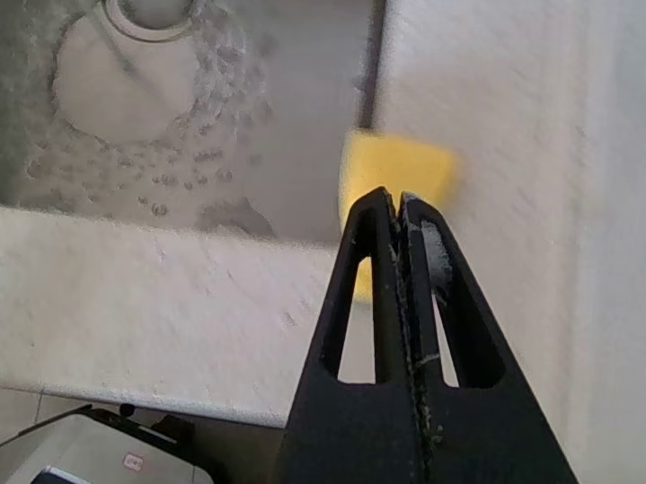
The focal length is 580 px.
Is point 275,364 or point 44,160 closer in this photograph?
point 275,364

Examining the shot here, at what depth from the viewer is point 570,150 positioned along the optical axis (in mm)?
323

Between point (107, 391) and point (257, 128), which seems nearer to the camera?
point (107, 391)

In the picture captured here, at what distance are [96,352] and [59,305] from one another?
0.121ft

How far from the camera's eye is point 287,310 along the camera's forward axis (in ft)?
1.122

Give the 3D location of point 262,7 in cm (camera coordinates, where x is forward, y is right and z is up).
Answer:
(60.7, -6.4, 24.8)

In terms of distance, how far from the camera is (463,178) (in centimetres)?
34.4

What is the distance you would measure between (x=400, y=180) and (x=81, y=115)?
406mm

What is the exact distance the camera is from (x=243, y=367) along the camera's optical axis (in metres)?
0.340

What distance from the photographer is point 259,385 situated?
33.7 cm

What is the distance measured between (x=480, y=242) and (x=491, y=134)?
0.223 feet

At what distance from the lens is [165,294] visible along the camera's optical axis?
0.350m

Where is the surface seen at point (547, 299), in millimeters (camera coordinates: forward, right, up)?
(323, 128, -33)

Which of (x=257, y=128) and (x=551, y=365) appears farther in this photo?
(x=257, y=128)

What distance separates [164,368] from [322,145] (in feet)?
0.992

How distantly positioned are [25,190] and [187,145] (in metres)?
0.169

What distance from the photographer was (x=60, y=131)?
1.951 ft

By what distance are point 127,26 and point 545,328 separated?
20.61 inches

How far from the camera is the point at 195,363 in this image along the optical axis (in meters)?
0.341

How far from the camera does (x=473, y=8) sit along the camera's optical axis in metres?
0.365

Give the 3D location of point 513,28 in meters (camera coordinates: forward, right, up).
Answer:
(0.359, 0.121, 0.136)
